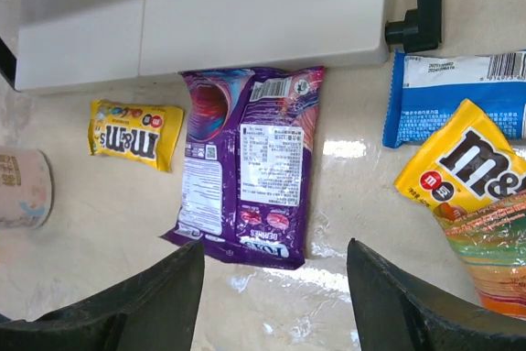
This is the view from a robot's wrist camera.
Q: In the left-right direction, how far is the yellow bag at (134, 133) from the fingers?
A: left: 13.8 cm
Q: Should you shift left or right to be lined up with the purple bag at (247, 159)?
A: left
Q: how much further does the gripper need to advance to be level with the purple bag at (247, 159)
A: 12.3 cm
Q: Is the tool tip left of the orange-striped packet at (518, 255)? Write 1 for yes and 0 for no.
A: 1
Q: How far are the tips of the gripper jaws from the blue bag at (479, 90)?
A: 15.5 cm
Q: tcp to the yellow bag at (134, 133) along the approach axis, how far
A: 19.7 cm
